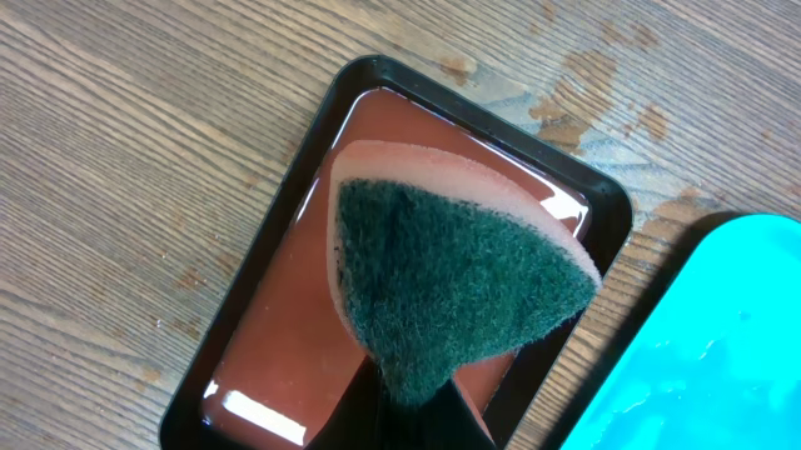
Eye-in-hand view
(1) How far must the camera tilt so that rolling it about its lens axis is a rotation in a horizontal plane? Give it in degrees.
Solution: 3
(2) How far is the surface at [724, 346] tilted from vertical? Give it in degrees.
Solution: 89
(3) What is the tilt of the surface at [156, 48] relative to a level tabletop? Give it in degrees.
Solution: 0
